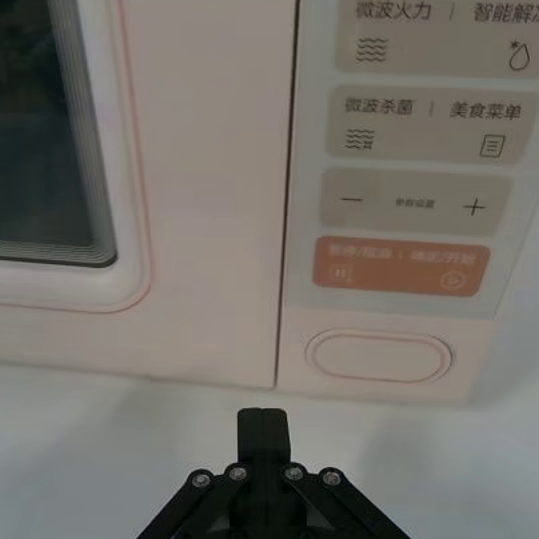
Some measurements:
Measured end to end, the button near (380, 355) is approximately 5.7 cm.
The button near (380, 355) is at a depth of 21.0 cm.
